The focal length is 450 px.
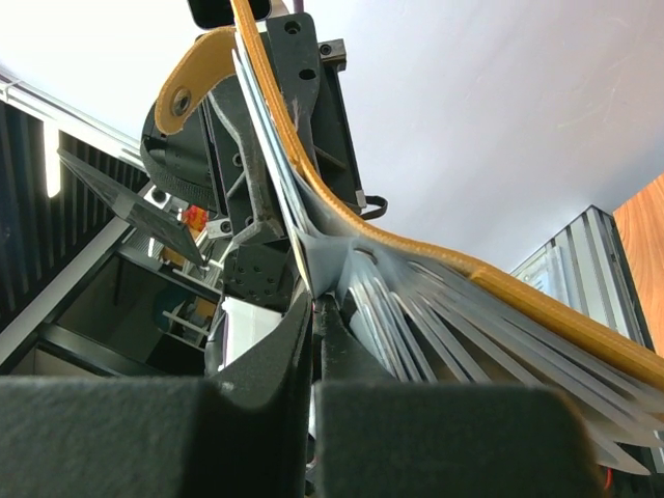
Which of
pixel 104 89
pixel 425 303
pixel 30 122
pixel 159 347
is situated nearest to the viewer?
pixel 425 303

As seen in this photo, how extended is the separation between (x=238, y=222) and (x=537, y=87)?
1.511 ft

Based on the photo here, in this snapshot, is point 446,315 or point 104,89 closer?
point 446,315

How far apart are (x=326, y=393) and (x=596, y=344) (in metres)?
0.080

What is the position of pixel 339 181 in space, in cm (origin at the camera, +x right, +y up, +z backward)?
(0.4, 3.1, -20.3)

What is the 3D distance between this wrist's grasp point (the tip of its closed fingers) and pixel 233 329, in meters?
0.254

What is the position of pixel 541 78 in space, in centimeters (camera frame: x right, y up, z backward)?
(24.4, 20.0, -51.5)

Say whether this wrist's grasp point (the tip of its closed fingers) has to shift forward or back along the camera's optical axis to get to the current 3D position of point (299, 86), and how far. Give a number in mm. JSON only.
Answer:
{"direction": "forward", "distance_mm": 42}

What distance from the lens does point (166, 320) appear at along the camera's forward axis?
4436 mm

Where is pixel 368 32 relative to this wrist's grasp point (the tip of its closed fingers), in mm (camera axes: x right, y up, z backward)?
(49, 277, -381)

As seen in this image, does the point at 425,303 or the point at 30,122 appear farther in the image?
the point at 30,122

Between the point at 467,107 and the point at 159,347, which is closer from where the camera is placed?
the point at 467,107

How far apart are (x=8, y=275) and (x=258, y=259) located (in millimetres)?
3865

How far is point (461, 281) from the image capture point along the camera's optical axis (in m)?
0.103

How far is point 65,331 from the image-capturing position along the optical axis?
3.904 meters

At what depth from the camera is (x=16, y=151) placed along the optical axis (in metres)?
2.874

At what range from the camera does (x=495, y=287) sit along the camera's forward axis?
97 millimetres

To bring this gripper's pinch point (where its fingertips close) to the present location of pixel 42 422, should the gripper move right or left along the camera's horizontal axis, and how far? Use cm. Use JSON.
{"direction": "left", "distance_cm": 1.6}

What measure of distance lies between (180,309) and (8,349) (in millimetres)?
1430

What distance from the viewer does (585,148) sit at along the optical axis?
1.822 ft

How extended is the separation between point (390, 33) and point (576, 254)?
0.374m

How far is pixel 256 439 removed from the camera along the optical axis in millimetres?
48

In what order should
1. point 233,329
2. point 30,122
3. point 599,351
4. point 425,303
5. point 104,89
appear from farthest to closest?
point 30,122
point 104,89
point 233,329
point 425,303
point 599,351

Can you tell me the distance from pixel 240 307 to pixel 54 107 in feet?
1.908

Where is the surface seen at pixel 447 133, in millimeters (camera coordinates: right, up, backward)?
(154, 154, -591)

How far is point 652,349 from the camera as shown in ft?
1.383

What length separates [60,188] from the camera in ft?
11.483
